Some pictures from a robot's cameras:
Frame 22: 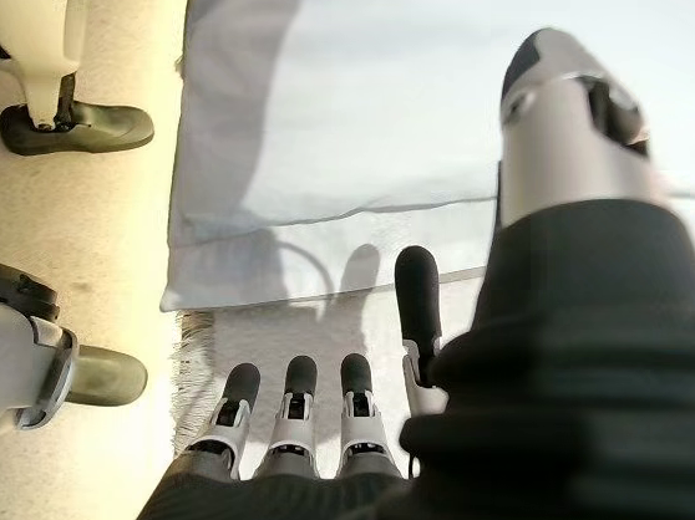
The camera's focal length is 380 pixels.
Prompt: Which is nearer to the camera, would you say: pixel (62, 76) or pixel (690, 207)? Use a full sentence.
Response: Of pixel (62, 76) and pixel (690, 207), the shallower in depth is pixel (690, 207).

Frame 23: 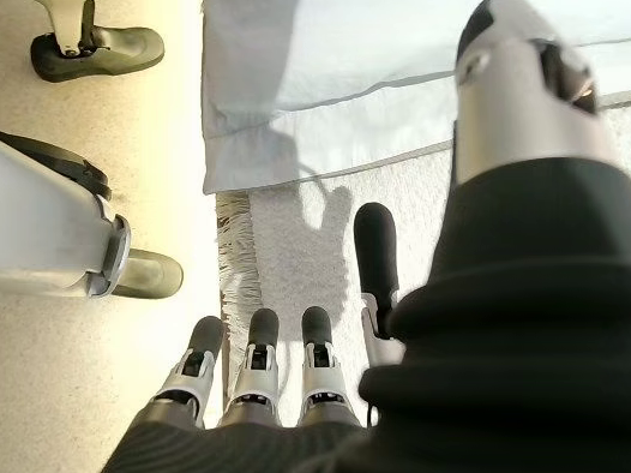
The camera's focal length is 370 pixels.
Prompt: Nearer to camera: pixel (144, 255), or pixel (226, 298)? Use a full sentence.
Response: Between pixel (144, 255) and pixel (226, 298), the one that comes first in depth is pixel (226, 298).

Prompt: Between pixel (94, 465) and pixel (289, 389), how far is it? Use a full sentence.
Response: The vector from pixel (289, 389) to pixel (94, 465) has a length of 36.2cm.

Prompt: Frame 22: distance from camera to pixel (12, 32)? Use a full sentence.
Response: The image puts pixel (12, 32) at a depth of 38.1cm.

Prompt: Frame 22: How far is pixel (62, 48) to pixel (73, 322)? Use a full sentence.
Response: Measured point to point, pixel (62, 48) and pixel (73, 322) are 31.7cm apart.

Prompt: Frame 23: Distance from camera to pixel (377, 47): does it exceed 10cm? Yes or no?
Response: Yes

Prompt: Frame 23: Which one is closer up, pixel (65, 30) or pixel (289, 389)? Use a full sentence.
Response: Between pixel (65, 30) and pixel (289, 389), the one closer to the camera is pixel (289, 389).

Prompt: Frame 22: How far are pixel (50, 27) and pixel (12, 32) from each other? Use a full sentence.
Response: The distance separating pixel (50, 27) and pixel (12, 32) is roughly 3.5cm.

